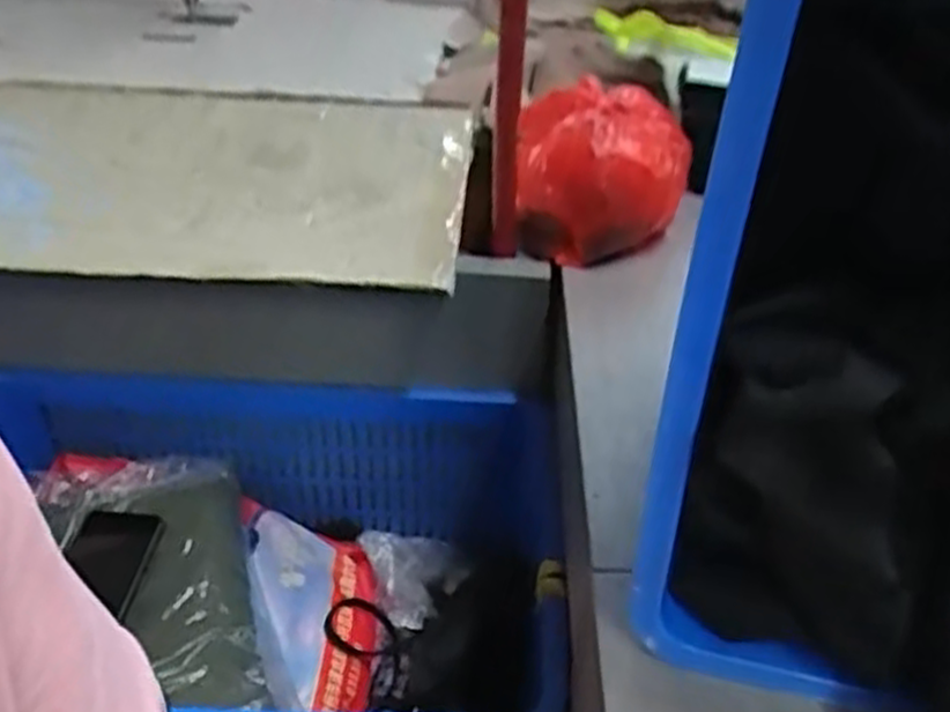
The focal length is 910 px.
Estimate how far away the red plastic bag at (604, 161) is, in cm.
91.3
